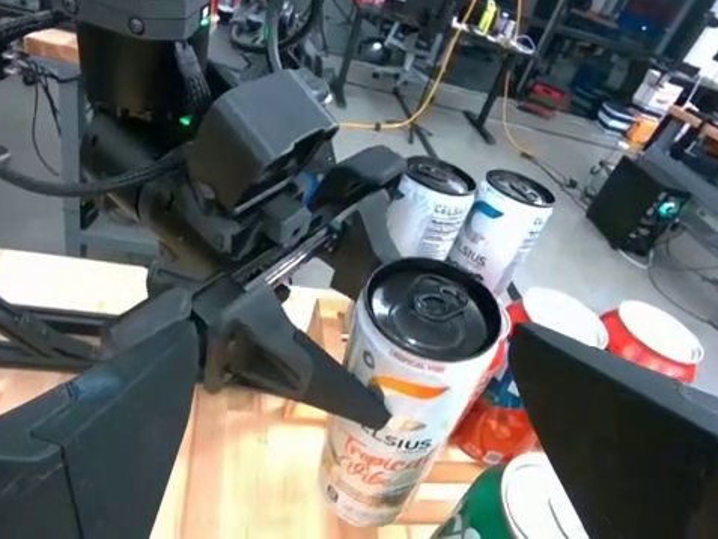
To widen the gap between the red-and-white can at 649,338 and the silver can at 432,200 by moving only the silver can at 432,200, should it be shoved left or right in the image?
left
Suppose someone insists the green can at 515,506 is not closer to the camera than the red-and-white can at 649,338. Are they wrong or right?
wrong
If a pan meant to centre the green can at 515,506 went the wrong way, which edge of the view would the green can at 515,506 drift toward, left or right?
right
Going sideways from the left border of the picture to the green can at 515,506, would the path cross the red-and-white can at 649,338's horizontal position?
no
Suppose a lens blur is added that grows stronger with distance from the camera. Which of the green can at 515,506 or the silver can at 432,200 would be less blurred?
the green can
